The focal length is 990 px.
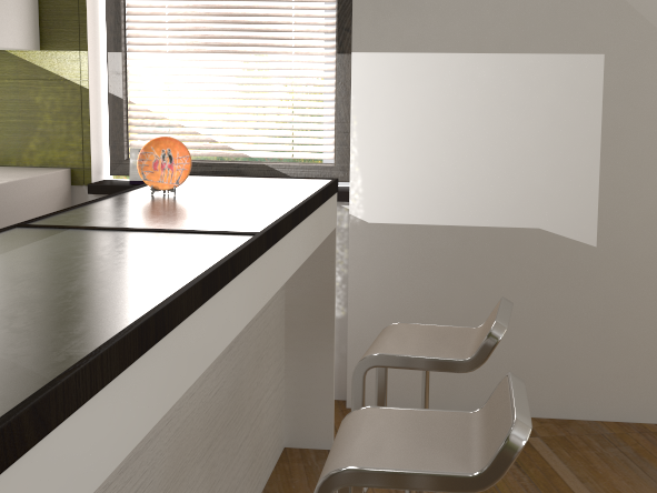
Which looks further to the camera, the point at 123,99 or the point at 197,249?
the point at 123,99

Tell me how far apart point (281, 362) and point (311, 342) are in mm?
148

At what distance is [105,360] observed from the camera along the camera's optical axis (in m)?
1.41

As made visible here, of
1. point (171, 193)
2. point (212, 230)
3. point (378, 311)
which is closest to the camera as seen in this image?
point (212, 230)

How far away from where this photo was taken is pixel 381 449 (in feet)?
6.91

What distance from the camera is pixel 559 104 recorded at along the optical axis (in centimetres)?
427

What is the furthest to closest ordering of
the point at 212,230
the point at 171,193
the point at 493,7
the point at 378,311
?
the point at 378,311 → the point at 493,7 → the point at 171,193 → the point at 212,230

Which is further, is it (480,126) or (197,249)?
(480,126)

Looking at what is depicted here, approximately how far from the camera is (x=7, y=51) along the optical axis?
15.4ft

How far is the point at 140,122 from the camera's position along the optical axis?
486 cm

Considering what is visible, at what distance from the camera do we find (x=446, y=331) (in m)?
3.11

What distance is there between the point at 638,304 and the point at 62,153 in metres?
2.76

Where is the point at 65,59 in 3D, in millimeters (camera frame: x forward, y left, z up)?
(4657, 1228, 874)

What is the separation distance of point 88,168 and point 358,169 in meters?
1.31

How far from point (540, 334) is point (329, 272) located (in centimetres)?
111

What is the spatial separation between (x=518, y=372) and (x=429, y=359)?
180 centimetres

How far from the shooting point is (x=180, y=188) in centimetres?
354

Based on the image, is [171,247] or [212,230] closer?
[171,247]

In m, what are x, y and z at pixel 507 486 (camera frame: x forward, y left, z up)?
(3.73, -0.68, -0.92)

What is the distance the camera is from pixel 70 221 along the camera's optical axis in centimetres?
269

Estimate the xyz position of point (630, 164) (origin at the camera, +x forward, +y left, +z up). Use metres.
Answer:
(4.27, -1.32, 0.36)

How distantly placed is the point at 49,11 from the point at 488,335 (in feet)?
9.48

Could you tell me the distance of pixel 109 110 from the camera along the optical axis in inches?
190
